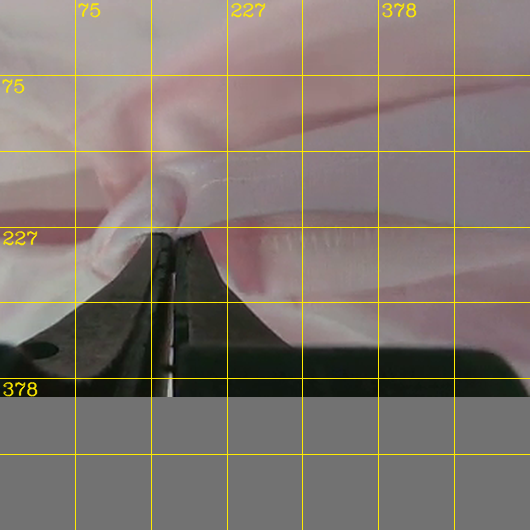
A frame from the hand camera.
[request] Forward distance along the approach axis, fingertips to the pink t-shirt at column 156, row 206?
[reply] Roughly 3 centimeters
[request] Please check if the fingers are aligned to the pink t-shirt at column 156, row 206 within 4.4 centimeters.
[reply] Yes
